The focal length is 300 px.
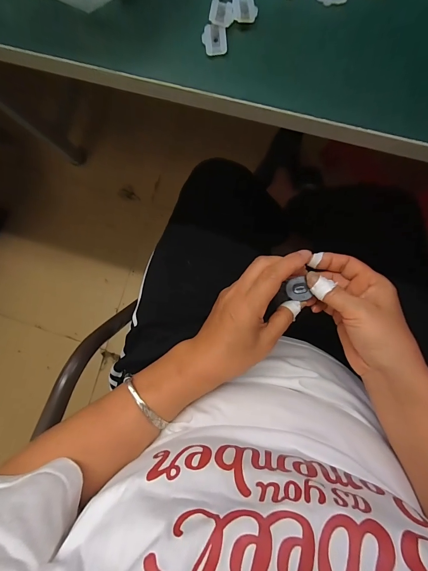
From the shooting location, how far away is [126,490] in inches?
8.16

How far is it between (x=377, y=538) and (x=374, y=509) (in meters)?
0.021

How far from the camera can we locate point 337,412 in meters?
0.312

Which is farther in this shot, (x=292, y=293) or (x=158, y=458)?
(x=292, y=293)

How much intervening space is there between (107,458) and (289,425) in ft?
0.551

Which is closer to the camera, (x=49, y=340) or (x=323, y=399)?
(x=323, y=399)

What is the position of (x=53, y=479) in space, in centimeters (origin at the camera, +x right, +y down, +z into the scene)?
(-12.1, 14.6, 22.9)

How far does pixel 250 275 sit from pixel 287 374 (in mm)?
127

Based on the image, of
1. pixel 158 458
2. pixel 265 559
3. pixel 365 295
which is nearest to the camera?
pixel 265 559

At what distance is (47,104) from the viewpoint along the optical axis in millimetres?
764

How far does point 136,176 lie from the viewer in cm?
99.1

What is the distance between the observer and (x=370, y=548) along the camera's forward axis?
175 millimetres

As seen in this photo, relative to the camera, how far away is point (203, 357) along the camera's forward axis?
284 millimetres

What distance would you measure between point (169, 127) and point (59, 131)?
0.313 metres

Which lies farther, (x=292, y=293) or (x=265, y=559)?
(x=292, y=293)

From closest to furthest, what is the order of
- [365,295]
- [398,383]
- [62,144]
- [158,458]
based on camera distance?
[158,458], [398,383], [365,295], [62,144]

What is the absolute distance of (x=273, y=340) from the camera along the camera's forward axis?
297 mm

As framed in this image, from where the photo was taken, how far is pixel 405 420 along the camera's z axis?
0.267m

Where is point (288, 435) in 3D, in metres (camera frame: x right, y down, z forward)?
(0.070, 0.140, 0.282)

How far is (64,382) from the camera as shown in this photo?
14.52 inches

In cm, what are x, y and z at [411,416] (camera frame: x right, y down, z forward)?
(17.1, 11.3, 26.2)

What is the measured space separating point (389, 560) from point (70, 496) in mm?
222

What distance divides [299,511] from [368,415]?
182 millimetres
